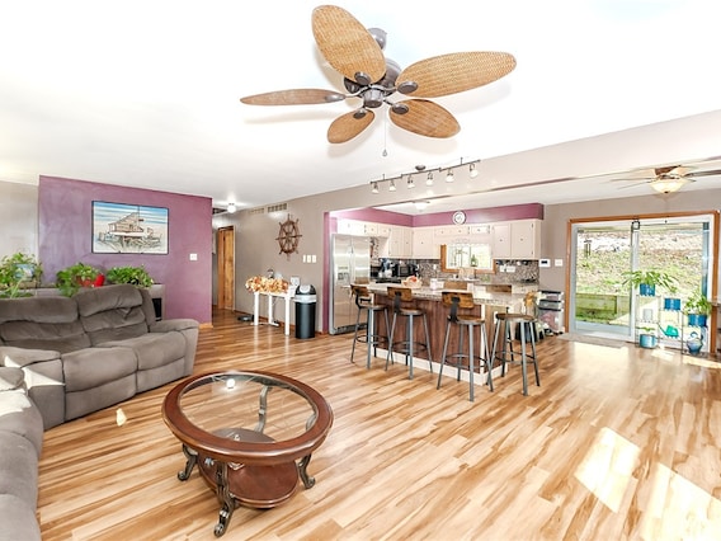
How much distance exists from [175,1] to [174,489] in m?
2.53

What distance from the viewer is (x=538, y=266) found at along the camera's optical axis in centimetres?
677

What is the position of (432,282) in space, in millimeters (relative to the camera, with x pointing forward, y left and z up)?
(4812, -964, -163)

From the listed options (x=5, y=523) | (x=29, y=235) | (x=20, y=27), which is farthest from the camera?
(x=29, y=235)

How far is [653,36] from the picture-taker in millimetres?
1853

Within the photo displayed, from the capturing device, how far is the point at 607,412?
322 cm

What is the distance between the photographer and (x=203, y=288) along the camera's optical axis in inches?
261

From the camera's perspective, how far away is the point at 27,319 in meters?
3.17

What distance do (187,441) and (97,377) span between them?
1.86 m

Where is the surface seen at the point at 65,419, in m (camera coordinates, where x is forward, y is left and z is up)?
(2.77, 2.33, -1.18)

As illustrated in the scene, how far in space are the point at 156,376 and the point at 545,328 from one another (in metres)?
5.95

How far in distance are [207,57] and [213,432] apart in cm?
215

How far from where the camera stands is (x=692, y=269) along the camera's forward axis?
5.51 metres

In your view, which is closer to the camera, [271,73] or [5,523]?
[5,523]

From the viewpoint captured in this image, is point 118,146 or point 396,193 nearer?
point 118,146

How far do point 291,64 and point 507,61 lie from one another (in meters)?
1.24

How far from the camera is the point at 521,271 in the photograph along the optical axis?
690cm

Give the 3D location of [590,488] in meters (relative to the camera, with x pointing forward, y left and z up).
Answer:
(2.13, -1.37, -1.29)

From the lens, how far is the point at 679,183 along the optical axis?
12.5ft

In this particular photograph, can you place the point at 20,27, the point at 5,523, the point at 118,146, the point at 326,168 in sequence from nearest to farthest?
the point at 5,523
the point at 20,27
the point at 118,146
the point at 326,168

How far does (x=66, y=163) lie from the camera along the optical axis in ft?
14.1

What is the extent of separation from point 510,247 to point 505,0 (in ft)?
17.9

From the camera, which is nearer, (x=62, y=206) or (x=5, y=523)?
(x=5, y=523)
